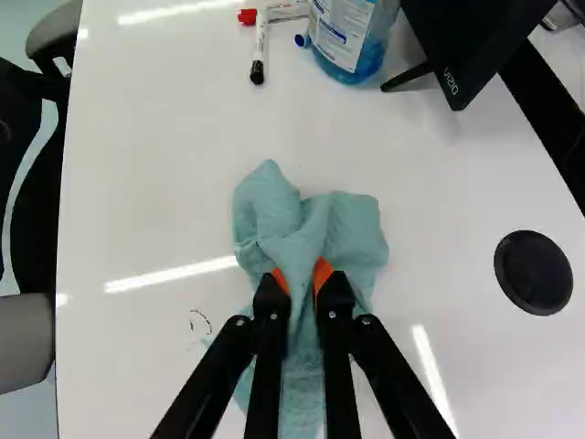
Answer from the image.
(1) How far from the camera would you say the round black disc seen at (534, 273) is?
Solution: 225mm
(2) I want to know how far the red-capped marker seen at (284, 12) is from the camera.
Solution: 322mm
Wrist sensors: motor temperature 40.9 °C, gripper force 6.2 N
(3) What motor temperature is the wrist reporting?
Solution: The motor temperature is 40.9 °C.
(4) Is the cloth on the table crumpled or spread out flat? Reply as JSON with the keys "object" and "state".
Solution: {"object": "cloth", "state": "crumpled"}
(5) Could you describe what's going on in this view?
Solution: A black gripper with orange on its fingertips is positioned over a teal cloth on a shiny white table. Around it are some markers, a bottle of blue liquid, a black device and a round black disc. Part of a dark chair with grey armrests shows along the left side.
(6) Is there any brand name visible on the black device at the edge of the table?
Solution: Yes, it reads VIZIO.
